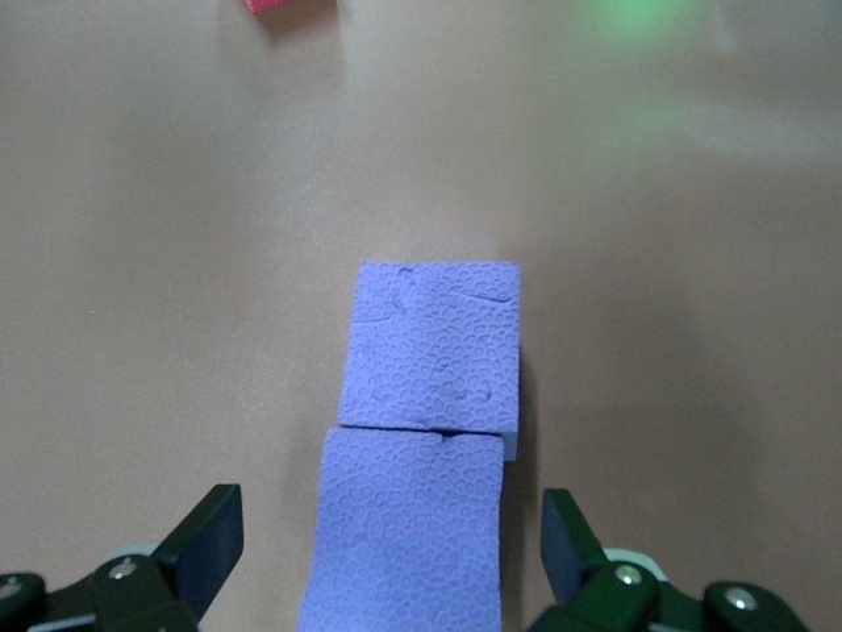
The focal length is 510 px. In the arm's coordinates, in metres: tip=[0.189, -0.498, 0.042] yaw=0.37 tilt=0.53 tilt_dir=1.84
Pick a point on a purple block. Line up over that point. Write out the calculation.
Purple block: at (408, 527)
Going straight down, the gripper lands at: (393, 514)
Offset right in the picture ≈ 0.005 m
Offset up in the picture ≈ -0.005 m
Picture right, in the arm's axes = (cos(yaw), sin(yaw)) = (cos(0.37), sin(0.37)) = (0.932, 0.362)
Picture up, in the arm's axes = (-sin(yaw), cos(yaw)) = (-0.362, 0.932)
Move = offset right × picture right + offset up × picture up = 0.005 × (0.932, 0.362) + (-0.005) × (-0.362, 0.932) = (0.006, -0.003) m
New position = tip + move = (0.189, -0.498) + (0.006, -0.003) = (0.195, -0.501) m
Length of the move = √(0.006² + (-0.003)²) = 0.007 m
Already lined up (within 0.02 m)? 0.007 < 0.02, so yes
